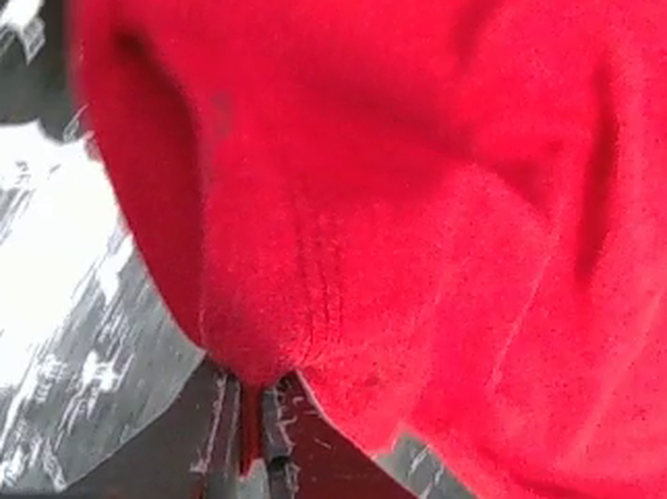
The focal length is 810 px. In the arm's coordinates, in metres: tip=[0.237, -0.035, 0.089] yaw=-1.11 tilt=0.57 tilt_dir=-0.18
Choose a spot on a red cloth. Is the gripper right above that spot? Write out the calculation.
Red cloth: pixel (502, 77)
Spot straight below the gripper: (253, 366)
Gap right in the picture ≈ 0.102 m
Gap up in the picture ≈ 0.033 m
Picture right, in the arm's axes = (cos(yaw), sin(yaw)) = (cos(-1.11), sin(-1.11)) = (0.445, -0.896)
Picture up, in the arm's axes = (-sin(yaw), cos(yaw)) = (0.896, 0.445)
Move = gap right × picture right + gap up × picture up = 0.102 × (0.445, -0.896) + 0.033 × (0.896, 0.445) = (0.075, -0.077) m
New position = tip + move = (0.237, -0.035) + (0.075, -0.077) = (0.312, -0.112) m
Length of the move = √(0.075² + (-0.077)²) = 0.107 m
Lined up (within 0.02 m)? 0.107 ≥ 0.02, so no
